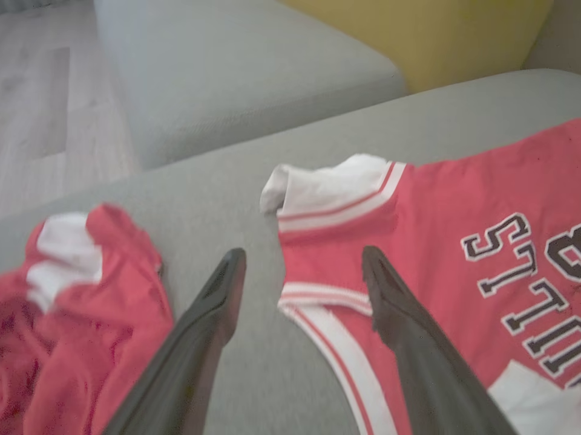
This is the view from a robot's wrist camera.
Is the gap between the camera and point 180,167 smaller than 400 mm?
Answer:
Yes.
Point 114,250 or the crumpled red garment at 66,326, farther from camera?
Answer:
Point 114,250.
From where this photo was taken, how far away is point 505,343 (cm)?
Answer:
20.6 cm.
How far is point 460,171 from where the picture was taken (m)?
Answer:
0.294 m.
